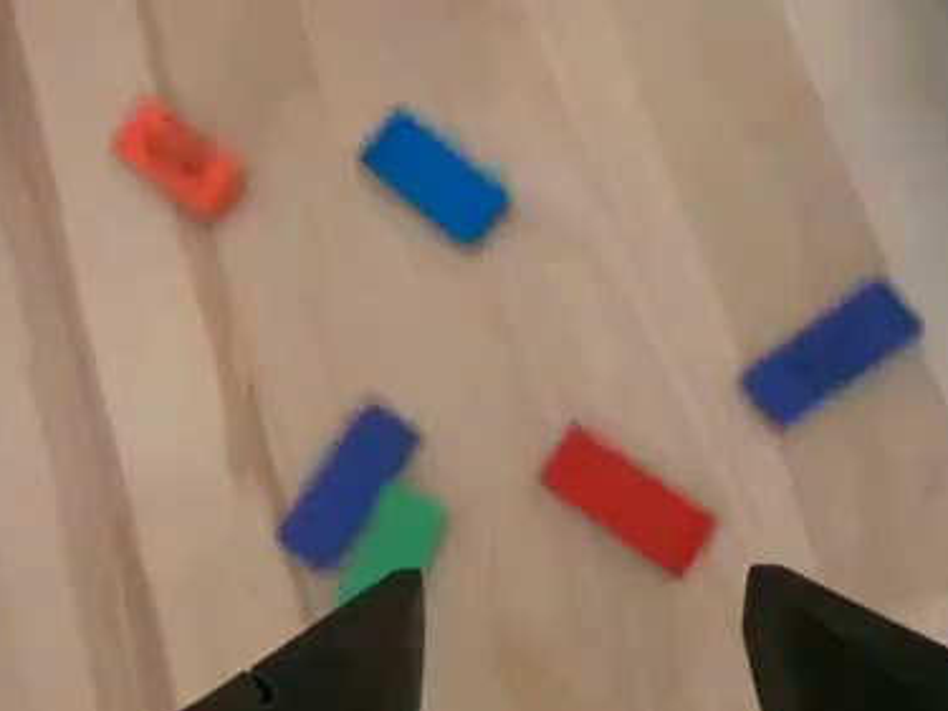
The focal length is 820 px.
<question>How far left or right, up or down, and forward or back must the fingertips move to reach the thin blue rectangular eraser at (453,191)?</question>
<answer>1.0 inches left, 1.8 inches up, 6.3 inches forward</answer>
<question>Identify whether the red block eraser at (661,522) is left or right of the gripper in the image.</question>
<answer>right</answer>
<question>Is the red block eraser at (661,522) still farther away than 2 inches along the line the tool tip is pointing?</question>
<answer>yep</answer>
